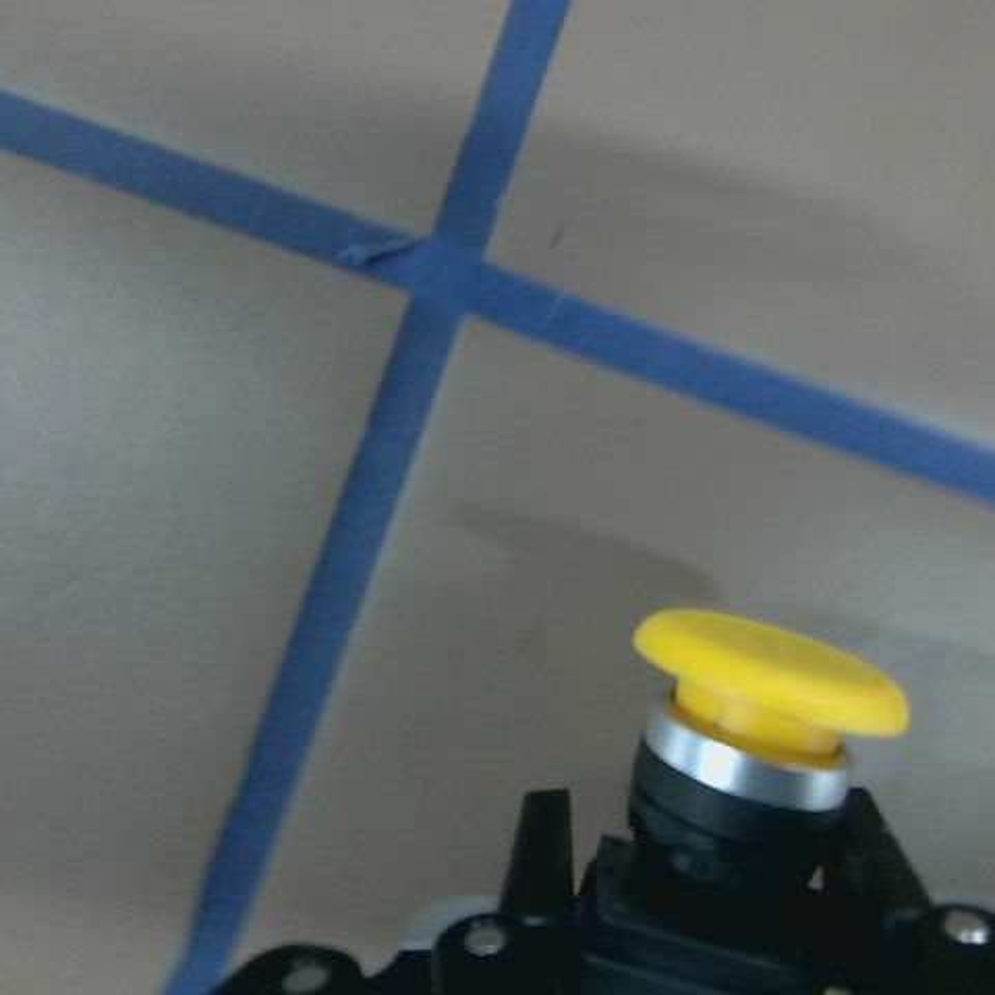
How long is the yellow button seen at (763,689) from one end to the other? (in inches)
About 1.4 inches

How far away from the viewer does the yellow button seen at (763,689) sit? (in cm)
About 12.8 centimeters

